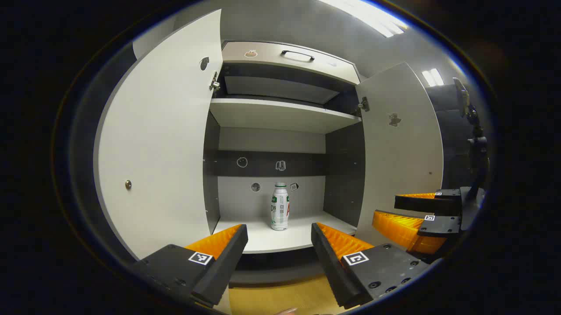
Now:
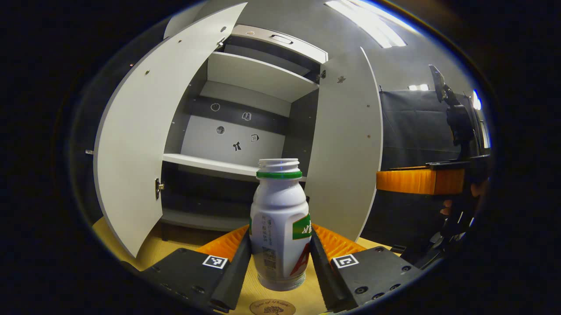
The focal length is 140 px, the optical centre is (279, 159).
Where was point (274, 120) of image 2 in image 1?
[310, 161]
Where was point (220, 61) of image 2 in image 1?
[227, 109]
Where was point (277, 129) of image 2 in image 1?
[316, 171]
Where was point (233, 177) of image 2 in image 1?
hidden
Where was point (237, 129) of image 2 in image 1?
[273, 182]
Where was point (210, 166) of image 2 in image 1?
[266, 251]
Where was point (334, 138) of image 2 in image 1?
[387, 201]
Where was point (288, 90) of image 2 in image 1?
[321, 126]
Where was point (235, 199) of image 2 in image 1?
hidden
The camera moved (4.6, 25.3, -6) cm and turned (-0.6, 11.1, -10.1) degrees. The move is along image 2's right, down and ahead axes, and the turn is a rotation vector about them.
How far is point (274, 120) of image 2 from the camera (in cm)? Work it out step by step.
Match in image 1: (310, 161)
Lens distortion: too large to triangulate
Depth ≈ 70.9 cm
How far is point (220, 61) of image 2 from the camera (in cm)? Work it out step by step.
Match in image 1: (227, 109)
Lens distortion: too large to triangulate
Depth ≈ 39.4 cm
